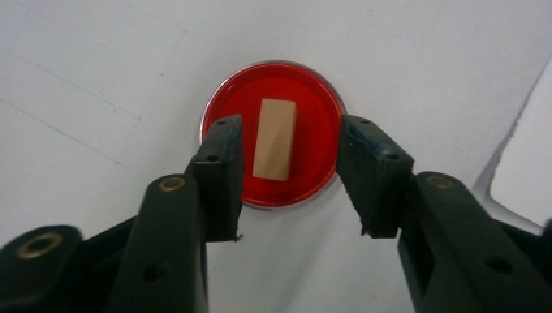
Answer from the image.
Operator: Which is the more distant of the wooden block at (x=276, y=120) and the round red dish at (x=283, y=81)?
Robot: The round red dish is the more distant one.
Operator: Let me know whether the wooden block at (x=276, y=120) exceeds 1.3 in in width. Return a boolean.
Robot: false
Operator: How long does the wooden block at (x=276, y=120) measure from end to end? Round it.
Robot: Maybe 4 cm.
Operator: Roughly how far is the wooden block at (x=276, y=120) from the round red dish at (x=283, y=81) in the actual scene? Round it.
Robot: Looks like 4 cm.
